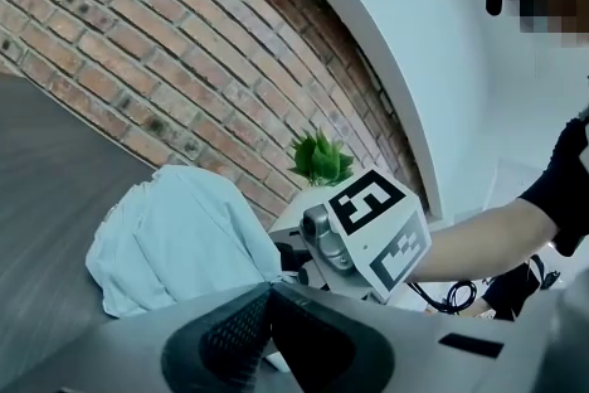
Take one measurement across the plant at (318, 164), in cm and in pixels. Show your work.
Actual size: about 9.6 cm
Edges: (308, 183), (332, 142)
Apparent size = sqrt((332 - 308)^2 + (183 - 142)^2) = 48 px
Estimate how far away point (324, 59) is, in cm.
52.0
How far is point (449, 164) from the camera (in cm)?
86.5
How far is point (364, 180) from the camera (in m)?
0.149
